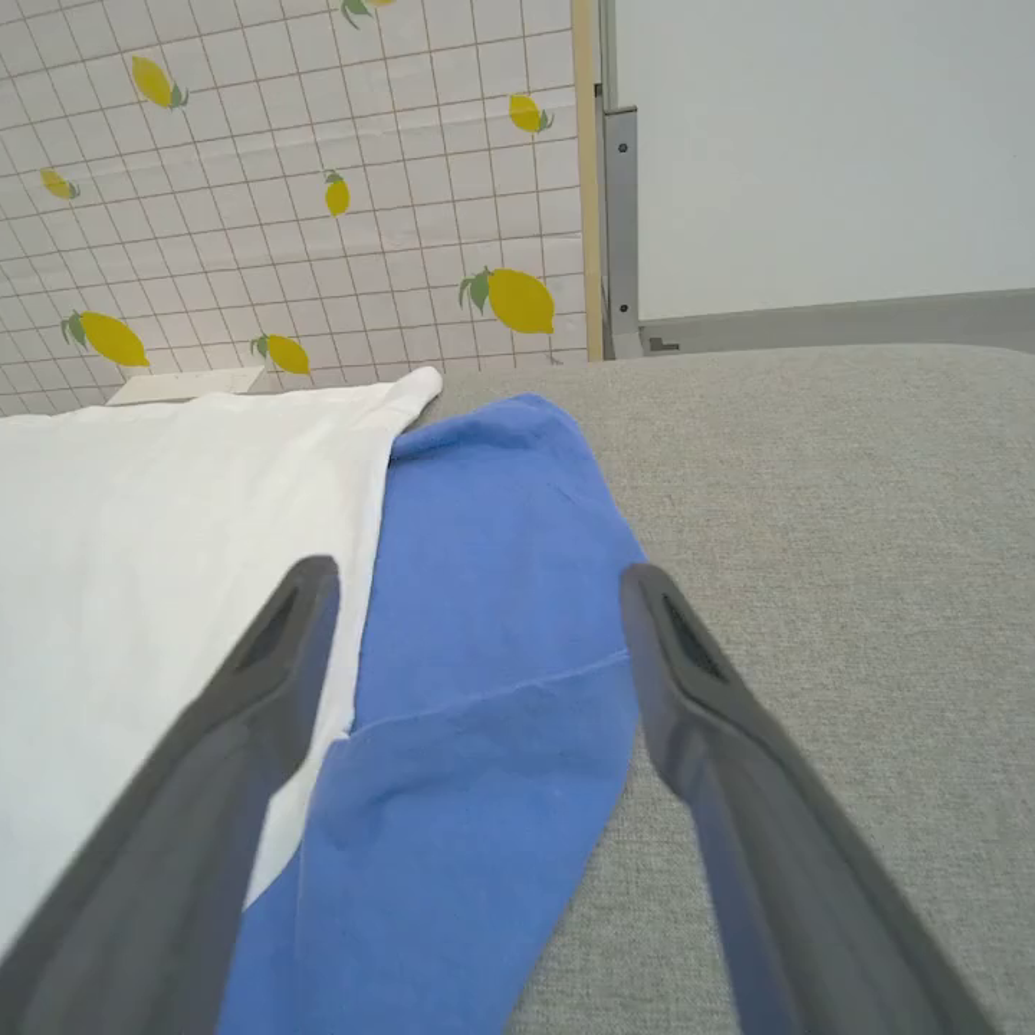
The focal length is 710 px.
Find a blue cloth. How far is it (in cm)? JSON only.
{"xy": [400, 925], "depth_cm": 18.2}
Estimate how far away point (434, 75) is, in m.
0.764
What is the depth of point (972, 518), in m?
0.285
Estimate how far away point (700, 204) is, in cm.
96.5
